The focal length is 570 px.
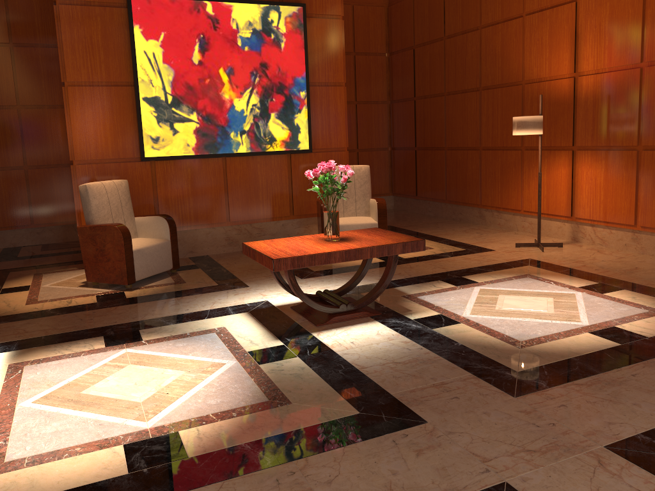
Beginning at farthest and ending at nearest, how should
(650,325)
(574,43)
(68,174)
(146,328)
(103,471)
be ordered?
1. (68,174)
2. (574,43)
3. (146,328)
4. (650,325)
5. (103,471)

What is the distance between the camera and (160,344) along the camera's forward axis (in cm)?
371

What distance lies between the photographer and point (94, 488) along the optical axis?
2167 millimetres

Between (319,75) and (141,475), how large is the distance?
5471mm

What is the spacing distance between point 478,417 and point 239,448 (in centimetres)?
108

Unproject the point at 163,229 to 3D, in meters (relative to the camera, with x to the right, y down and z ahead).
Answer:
(-1.64, 0.06, 5.66)

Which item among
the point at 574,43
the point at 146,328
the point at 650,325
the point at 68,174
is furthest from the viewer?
the point at 68,174

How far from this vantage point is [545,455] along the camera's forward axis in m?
2.26

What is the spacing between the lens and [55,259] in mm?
6750

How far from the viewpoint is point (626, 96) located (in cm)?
568

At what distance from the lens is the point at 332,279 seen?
5.25 metres

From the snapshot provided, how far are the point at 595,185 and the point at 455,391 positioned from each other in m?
4.17

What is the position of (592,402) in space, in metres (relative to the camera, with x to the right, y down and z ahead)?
(1.25, 0.85, 2.68)

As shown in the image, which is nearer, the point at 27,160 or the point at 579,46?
the point at 579,46

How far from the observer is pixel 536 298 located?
14.3 ft

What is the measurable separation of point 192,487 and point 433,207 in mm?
7332

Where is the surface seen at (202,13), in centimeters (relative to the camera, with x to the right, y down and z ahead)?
(-136, -228, 618)

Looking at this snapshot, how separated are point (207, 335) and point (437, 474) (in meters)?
2.08

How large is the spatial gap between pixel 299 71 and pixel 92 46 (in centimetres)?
227

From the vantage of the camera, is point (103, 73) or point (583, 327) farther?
point (103, 73)

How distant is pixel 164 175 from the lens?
20.6 feet

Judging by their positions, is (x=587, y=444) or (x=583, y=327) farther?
(x=583, y=327)

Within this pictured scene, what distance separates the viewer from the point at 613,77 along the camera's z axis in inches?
229
